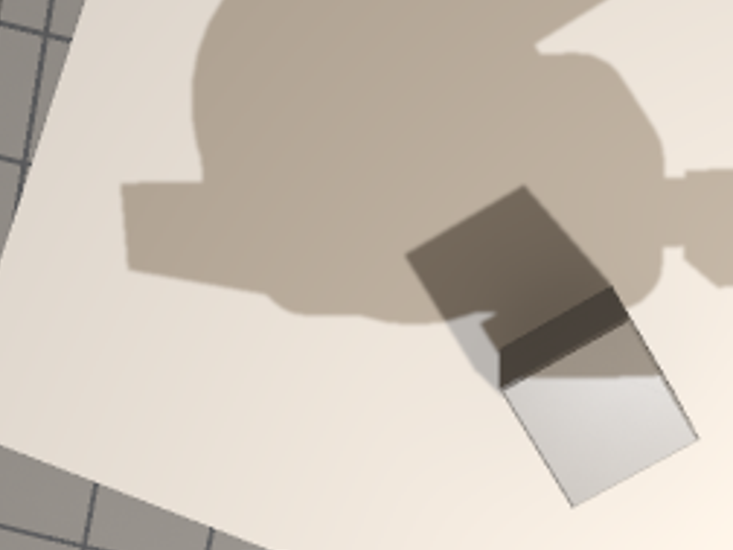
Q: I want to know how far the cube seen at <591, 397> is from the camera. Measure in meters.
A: 0.228 m.
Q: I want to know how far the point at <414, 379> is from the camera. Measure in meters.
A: 0.269 m.
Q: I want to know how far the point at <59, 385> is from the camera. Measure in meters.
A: 0.283 m.
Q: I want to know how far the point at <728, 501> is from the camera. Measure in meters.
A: 0.264 m.
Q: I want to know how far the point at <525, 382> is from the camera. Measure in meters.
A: 0.229 m.
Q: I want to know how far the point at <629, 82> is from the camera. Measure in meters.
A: 0.245 m.
